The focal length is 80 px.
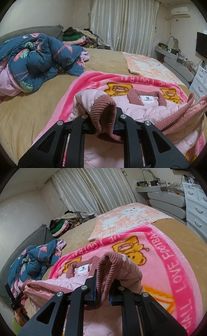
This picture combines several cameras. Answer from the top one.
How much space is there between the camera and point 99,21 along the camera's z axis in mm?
1922

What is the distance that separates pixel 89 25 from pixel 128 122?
8.953ft

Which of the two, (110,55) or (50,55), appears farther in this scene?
(110,55)

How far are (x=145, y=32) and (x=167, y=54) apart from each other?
3.388 ft

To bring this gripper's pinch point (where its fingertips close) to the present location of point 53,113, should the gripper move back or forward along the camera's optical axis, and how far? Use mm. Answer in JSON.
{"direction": "forward", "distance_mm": 166}

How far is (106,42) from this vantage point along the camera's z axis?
2.333 m

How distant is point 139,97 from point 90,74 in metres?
0.336

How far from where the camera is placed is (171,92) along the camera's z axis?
0.438m

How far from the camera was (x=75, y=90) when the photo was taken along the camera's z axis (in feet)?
1.362

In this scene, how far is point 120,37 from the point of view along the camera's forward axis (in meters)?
2.107

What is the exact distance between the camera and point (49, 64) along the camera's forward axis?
49.0 cm

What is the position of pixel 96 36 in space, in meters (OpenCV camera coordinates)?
(-0.195, -1.373, 2.101)

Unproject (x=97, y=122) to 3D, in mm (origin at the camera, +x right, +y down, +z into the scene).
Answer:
(-5, 36, 67)

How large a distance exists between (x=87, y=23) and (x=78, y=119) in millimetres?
2747

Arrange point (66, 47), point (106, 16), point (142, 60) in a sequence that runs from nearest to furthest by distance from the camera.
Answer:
point (66, 47)
point (142, 60)
point (106, 16)

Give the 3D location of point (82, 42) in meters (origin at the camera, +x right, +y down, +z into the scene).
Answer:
(-0.475, -0.887, 1.583)

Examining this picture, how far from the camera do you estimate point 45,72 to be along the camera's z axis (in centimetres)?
49.9

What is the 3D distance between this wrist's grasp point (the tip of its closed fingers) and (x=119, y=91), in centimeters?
34.1

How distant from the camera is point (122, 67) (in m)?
0.772

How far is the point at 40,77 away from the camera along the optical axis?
18.44 inches

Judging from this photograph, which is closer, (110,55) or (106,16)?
(110,55)

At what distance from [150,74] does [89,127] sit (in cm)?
77.2

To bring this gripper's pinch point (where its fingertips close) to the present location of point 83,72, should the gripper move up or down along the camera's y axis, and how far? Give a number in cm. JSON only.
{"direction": "up", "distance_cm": 11.7}

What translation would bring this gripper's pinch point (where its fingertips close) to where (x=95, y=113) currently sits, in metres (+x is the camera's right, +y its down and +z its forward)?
(-0.007, -0.007, -0.062)

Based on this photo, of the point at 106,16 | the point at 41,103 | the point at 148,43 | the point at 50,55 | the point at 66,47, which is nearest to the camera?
the point at 41,103

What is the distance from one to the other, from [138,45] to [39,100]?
2731 millimetres
